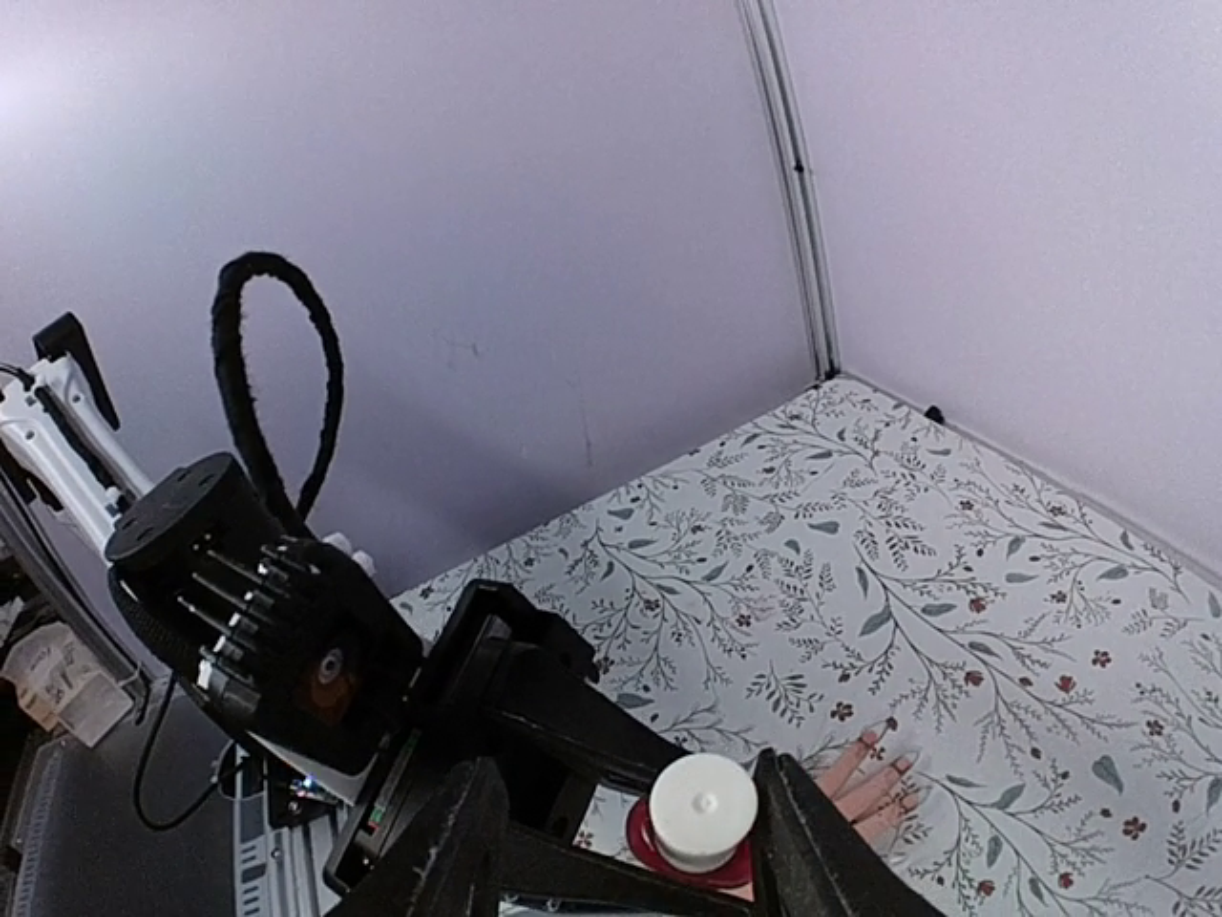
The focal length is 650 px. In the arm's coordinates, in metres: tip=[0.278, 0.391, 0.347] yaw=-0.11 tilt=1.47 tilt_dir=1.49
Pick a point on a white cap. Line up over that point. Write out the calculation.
White cap: at (701, 801)
Spot straight below the gripper: (679, 883)
Offset right in the image ≈ 0.013 m
Offset up in the image ≈ -0.009 m (as if seen from straight overhead; perspective puts the point's pixel above the landing spot)
Image right, in the arm's axes = (cos(yaw), sin(yaw)) = (cos(-0.11), sin(-0.11)) = (0.994, -0.110)
Image up, in the arm's axes = (-sin(yaw), cos(yaw)) = (0.110, 0.994)
Move = offset right × image right + offset up × image up = 0.013 × (0.994, -0.110) + (-0.009) × (0.110, 0.994) = (0.012, -0.010) m
New position = tip + move = (0.278, 0.391) + (0.012, -0.010) = (0.290, 0.381) m
Length of the move = √(0.012² + (-0.010)²) = 0.016 m
Already lined up (within 0.02 m)? 0.016 < 0.02, so yes
